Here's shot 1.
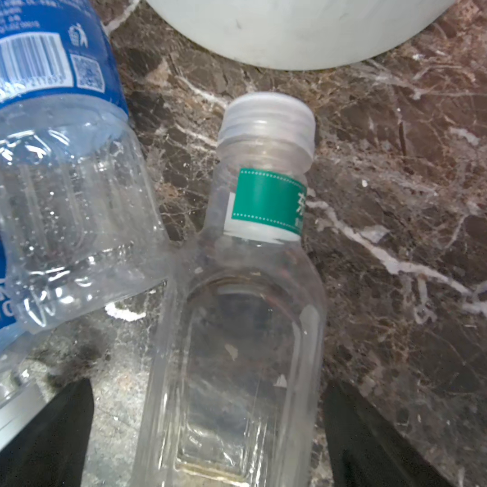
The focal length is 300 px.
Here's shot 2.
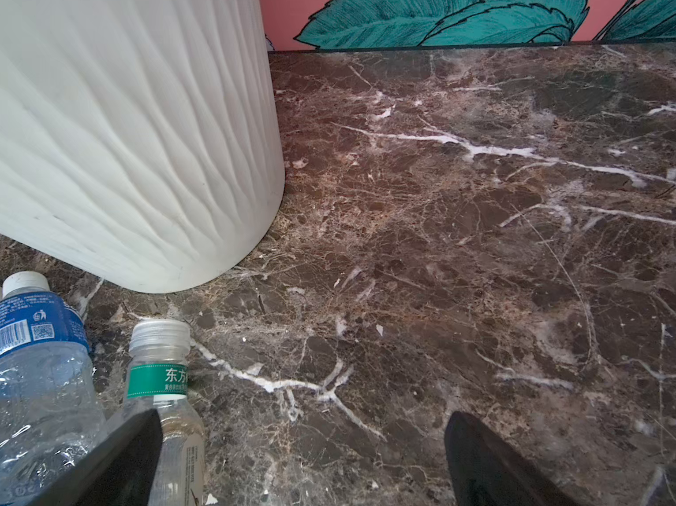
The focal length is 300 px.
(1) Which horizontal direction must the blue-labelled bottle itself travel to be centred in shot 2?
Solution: right
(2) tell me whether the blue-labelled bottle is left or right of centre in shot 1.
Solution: left
